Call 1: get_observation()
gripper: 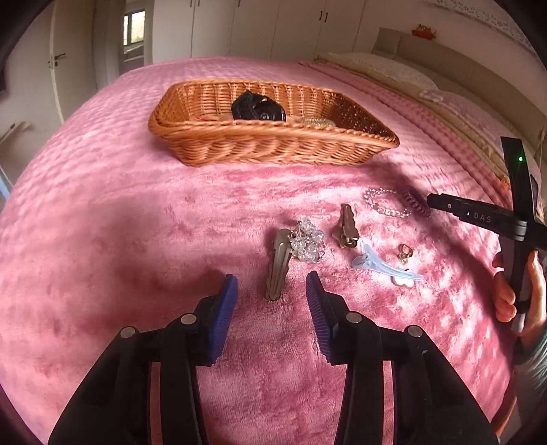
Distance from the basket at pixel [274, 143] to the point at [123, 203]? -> The distance separating the point at [123, 203] and the basket at pixel [274, 143] is roughly 15.7 cm.
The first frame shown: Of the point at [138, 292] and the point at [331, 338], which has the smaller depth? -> Between the point at [138, 292] and the point at [331, 338], the one that comes first in depth is the point at [331, 338].
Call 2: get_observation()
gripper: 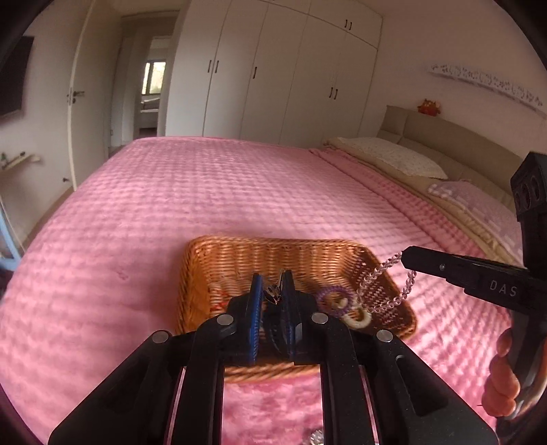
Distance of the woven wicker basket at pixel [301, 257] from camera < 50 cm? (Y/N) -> Y
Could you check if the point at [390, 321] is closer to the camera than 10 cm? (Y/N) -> N
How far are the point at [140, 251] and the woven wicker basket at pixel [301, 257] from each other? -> The woven wicker basket at pixel [301, 257] lies at a distance from the point at [140, 251] of about 26.2 cm.
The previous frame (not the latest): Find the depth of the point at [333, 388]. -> The camera sees the point at [333, 388] at a depth of 9.5 cm.
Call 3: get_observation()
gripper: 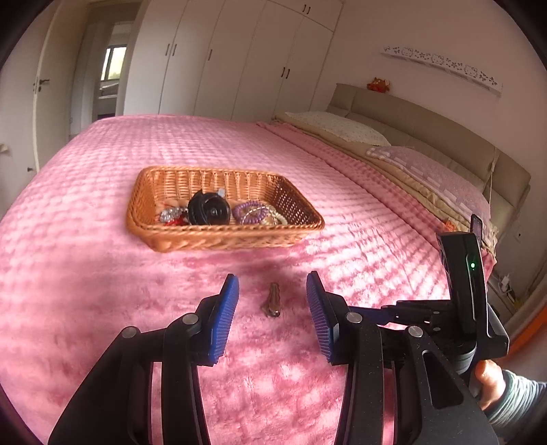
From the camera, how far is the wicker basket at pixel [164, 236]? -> The wicker basket at pixel [164, 236] appears at a camera distance of 21.1 cm.
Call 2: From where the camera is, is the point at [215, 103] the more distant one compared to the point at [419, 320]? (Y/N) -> Y
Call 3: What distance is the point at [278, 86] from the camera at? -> The range from the camera to the point at [278, 86] is 195.6 cm.
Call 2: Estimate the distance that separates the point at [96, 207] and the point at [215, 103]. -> The direct distance between the point at [96, 207] and the point at [215, 103] works out to 163.8 cm.
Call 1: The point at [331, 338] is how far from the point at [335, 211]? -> The point at [335, 211] and the point at [331, 338] sit about 13.9 cm from each other.
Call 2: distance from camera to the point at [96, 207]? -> Measured from the camera, the point at [96, 207] is 35.9 cm away.
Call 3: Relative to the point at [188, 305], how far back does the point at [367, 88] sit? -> Along the optical axis, the point at [367, 88] is offset behind the point at [188, 305] by 137.6 cm.
